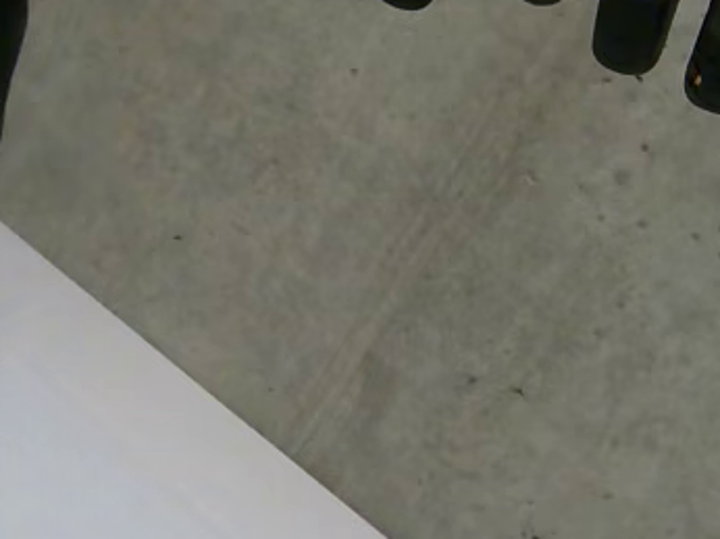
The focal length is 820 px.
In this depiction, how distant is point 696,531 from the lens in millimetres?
599

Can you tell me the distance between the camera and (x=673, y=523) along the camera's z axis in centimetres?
60.5

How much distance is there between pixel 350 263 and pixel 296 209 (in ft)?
0.237

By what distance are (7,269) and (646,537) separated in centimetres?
59.6

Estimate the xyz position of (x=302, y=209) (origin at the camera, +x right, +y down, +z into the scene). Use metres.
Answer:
(-0.051, -0.054, 0.738)

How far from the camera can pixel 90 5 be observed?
0.840 meters

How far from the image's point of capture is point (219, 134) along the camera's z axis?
0.775m

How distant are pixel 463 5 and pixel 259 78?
197 mm

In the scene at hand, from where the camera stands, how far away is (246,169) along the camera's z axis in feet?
2.498

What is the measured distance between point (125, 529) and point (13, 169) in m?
0.510

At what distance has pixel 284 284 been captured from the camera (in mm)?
741

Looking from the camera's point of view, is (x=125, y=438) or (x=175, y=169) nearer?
(x=125, y=438)

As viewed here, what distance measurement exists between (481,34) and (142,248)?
1.232 feet

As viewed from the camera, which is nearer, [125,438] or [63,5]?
[125,438]

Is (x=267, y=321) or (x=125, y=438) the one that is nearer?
(x=125, y=438)

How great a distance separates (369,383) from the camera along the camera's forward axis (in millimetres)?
705

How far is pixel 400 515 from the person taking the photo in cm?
68.7

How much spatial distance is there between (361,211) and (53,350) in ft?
0.912

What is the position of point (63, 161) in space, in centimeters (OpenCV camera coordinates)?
(-30.1, -11.0, 84.3)

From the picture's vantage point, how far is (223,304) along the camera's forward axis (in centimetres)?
76.3

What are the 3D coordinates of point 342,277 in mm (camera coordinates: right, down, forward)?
(-15, 7, 720)
